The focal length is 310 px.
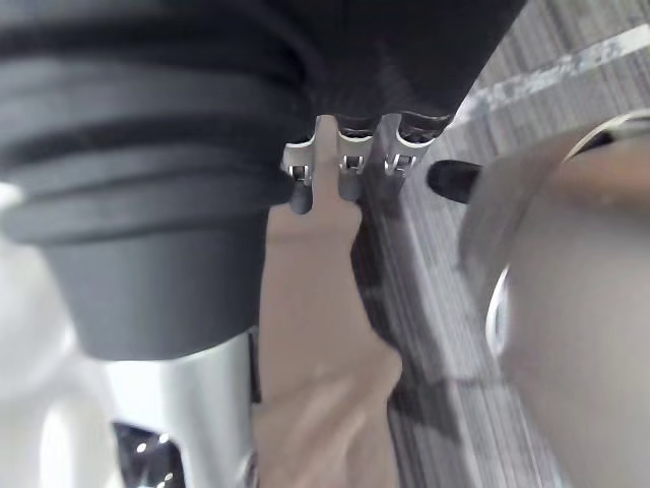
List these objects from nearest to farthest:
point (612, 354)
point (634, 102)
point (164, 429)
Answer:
point (164, 429), point (612, 354), point (634, 102)

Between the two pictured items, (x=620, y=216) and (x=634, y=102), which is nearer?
(x=620, y=216)

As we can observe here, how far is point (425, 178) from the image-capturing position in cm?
61.1

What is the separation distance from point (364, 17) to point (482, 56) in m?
0.04

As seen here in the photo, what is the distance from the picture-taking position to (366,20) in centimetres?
5.8

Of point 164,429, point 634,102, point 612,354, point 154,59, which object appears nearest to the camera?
point 154,59

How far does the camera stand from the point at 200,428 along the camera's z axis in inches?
2.53

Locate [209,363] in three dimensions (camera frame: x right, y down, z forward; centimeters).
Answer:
(-2.2, 2.2, 6.2)

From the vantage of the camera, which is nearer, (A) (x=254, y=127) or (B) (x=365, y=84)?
(A) (x=254, y=127)

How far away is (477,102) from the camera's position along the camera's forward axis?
0.58 m

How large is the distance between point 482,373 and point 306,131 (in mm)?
626

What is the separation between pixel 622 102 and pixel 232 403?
0.72m

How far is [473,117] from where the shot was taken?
0.58 meters

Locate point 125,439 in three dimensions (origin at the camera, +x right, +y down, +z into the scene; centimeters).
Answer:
(-4.0, 3.8, 6.3)

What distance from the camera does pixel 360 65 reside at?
0.224 ft

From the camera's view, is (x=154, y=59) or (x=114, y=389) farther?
(x=114, y=389)

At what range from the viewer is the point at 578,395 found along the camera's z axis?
0.14 metres

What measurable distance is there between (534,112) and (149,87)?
683 mm

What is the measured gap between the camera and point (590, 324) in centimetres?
12.9

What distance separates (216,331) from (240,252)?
0.055 feet

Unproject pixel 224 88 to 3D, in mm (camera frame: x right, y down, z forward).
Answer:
(-14, -26, 47)

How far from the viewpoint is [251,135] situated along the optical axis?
0.174 ft
